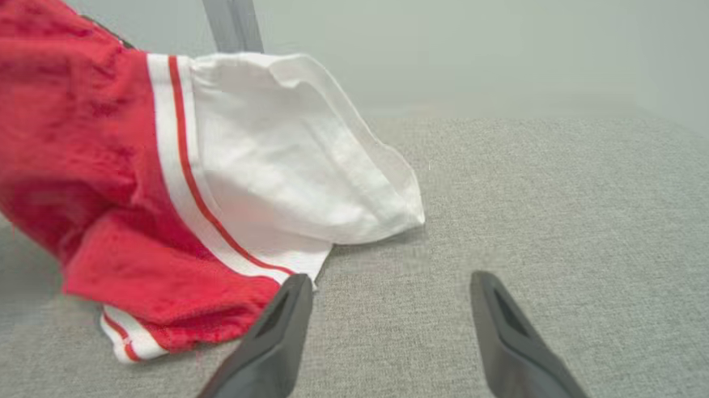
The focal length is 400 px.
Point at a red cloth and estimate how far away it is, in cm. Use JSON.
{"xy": [8, 99], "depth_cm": 15.3}
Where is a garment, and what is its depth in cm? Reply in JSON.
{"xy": [188, 170], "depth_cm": 17.6}
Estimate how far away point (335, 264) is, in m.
0.223
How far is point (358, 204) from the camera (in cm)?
21.5
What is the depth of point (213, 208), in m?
0.189
